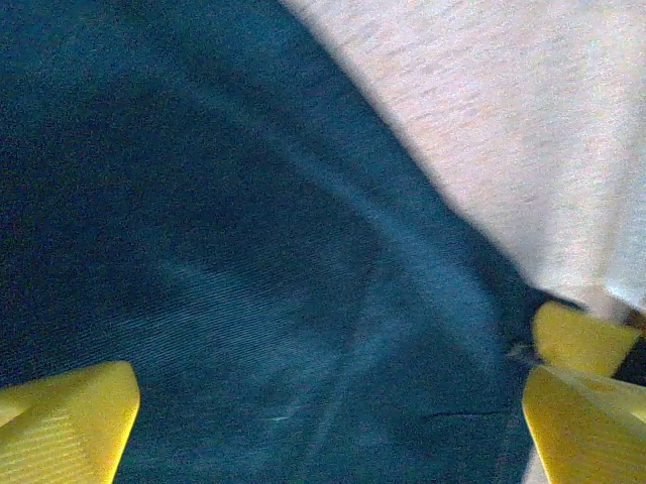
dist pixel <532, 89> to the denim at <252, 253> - 22 cm
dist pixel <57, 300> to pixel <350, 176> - 11 cm
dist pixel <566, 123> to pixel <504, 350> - 18 cm
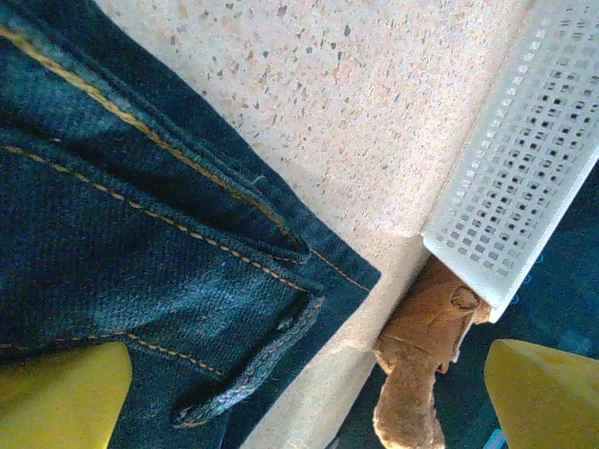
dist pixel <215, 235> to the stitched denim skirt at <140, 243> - 2 cm
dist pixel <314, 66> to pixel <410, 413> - 43 cm
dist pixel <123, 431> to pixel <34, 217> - 7 cm
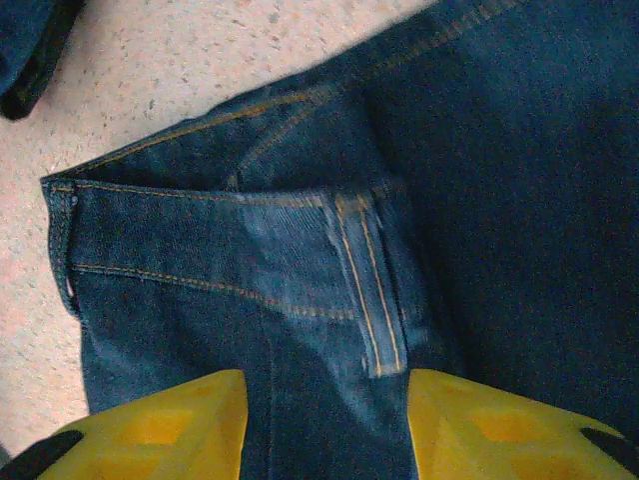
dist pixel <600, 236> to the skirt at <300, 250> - 9 cm
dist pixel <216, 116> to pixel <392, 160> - 8 cm
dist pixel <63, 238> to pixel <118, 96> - 10 cm
